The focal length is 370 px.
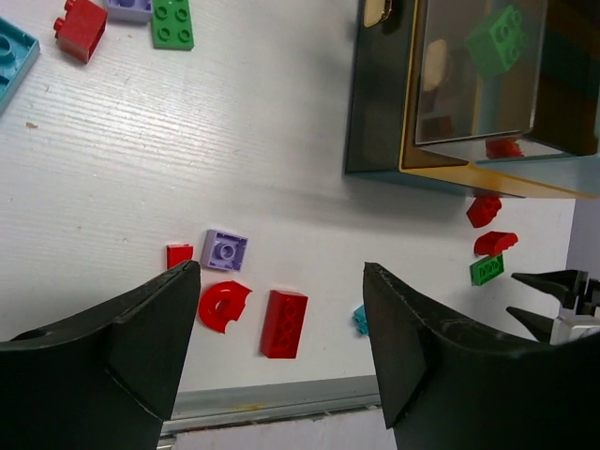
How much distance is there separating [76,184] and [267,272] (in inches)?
7.27

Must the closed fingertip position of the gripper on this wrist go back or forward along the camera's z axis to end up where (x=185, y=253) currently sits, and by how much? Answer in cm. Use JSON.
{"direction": "forward", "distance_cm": 16.3}

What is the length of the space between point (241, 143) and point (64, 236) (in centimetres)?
16.7

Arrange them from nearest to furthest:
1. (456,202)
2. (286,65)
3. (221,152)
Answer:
(221,152) < (286,65) < (456,202)

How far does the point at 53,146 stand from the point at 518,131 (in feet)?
1.00

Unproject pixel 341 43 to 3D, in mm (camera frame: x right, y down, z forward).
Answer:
(53, -200, 395)

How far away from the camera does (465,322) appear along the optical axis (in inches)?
3.40

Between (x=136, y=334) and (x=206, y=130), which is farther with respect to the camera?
(x=206, y=130)

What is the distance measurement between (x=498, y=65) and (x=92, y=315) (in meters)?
0.22

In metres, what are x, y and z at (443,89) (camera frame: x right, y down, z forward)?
(0.092, -0.084, 0.222)

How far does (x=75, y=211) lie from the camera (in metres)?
0.28

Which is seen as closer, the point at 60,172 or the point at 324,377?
the point at 60,172

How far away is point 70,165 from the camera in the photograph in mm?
277

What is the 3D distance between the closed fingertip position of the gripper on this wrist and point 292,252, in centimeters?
23.4

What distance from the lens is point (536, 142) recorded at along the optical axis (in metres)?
0.19

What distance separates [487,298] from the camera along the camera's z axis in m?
0.57

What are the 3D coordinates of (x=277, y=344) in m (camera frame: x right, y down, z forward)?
(-0.015, 0.113, 0.358)

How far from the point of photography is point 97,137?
0.28 metres

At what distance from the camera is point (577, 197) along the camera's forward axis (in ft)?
1.32

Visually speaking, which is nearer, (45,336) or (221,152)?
(45,336)

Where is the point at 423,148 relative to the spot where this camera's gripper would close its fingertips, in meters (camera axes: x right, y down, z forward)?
(0.090, -0.069, 0.089)

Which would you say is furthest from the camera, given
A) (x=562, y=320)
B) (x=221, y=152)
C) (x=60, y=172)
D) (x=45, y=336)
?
(x=562, y=320)

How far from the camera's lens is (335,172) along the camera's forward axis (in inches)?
15.90

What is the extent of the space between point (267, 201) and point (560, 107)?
9.52 inches

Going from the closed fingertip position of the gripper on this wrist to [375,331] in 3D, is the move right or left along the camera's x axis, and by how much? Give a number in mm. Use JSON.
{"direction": "right", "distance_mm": 33}

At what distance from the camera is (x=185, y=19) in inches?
11.78

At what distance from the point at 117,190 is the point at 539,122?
28.9 cm
